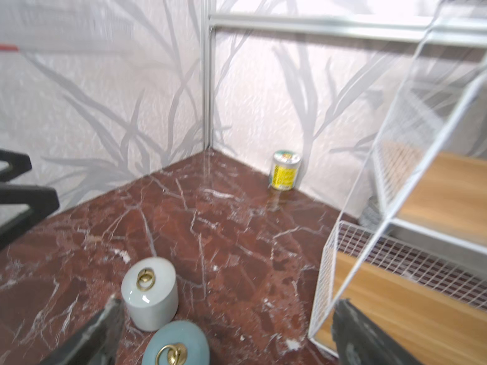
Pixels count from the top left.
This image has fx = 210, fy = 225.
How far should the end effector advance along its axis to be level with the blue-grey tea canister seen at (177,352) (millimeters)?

Approximately 67mm.

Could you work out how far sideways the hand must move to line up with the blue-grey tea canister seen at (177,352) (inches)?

2.2in left.

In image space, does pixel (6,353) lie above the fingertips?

No.

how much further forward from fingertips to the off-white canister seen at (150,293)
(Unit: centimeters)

13.2cm along the approach axis.

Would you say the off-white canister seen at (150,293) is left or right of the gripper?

Left, no doubt.

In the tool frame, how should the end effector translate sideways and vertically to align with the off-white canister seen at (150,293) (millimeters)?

Shift 106mm left and 159mm down.

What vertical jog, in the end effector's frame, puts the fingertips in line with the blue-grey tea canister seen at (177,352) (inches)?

It's 6.4in down in the gripper's frame.

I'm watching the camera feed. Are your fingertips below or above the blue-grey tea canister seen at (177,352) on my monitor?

The fingertips appear above the blue-grey tea canister seen at (177,352) in the frame.

